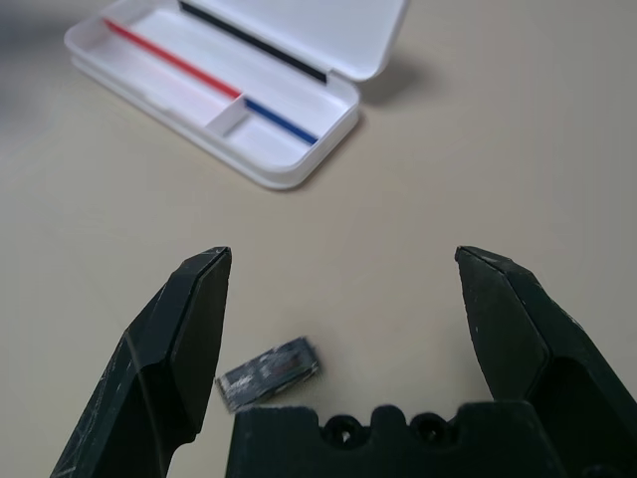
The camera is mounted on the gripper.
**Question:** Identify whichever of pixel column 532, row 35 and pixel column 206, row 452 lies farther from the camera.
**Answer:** Pixel column 532, row 35

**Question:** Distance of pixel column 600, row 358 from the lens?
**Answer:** About 0.073 m

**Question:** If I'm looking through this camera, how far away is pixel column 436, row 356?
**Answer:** About 0.183 m

